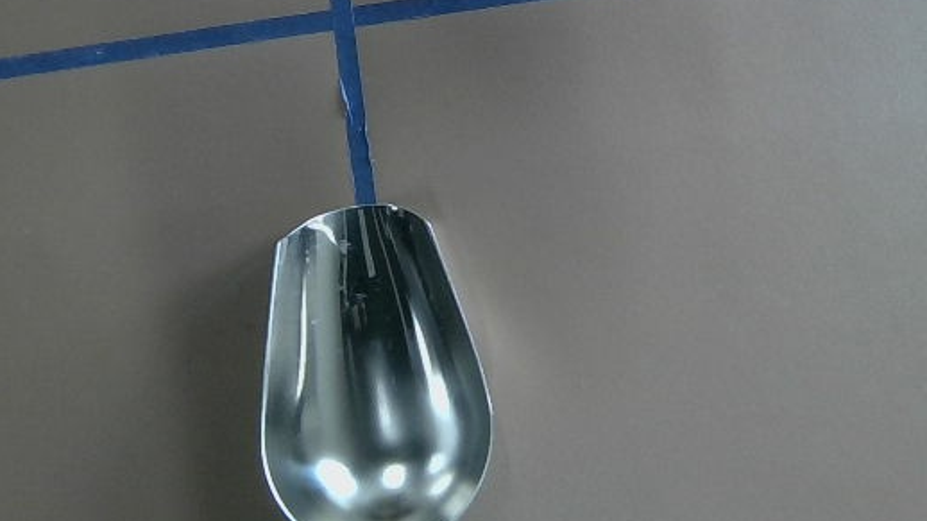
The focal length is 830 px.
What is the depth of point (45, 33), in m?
0.40
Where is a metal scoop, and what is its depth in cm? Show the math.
Position in the image: (376, 398)
Opposite edges: (263, 410), (489, 410)
Span in pixels = 489 - 263 = 226 px
Real span ~ 9.6 cm
Distance from the camera = focal length * real span / span in pixels = 830 * 9.6 / 226 = 35.3 cm
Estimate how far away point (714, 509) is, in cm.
38.0
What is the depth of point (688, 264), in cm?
38.4
